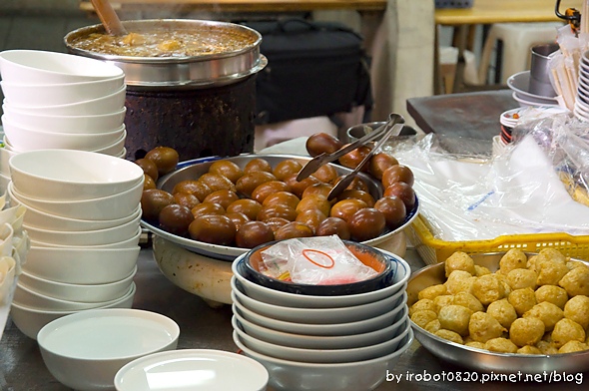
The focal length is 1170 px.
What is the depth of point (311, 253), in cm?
126.2
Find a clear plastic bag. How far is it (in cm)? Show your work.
Pixel: (314, 261)
Edge pixels: (262, 256), (375, 271)
Size in the image = √((375 - 262)² + (271 - 256)²) = 114 px
Real size ≈ 12.2 cm
Depth = focal length · real size / size in the image = 1170 · 12.2 / 114 = 125.2 cm
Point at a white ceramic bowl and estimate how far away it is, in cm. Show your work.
Pixel: (321, 301)
Edge pixels: (246, 293), (405, 285)
Size in the image = √((405 - 246)² + (293 - 285)²) = 159 px
Real size ≈ 16.5 cm
Depth = focal length · real size / size in the image = 1170 · 16.5 / 159 = 121.4 cm
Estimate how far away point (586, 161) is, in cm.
165.3
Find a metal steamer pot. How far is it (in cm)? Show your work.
Pixel: (188, 93)
Edge pixels: (68, 49), (254, 111)
Size in the image = √((254 - 68)² + (111 - 49)²) = 196 px
Real size ≈ 28.3 cm
Depth = focal length · real size / size in the image = 1170 · 28.3 / 196 = 168.9 cm
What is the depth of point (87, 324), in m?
1.31
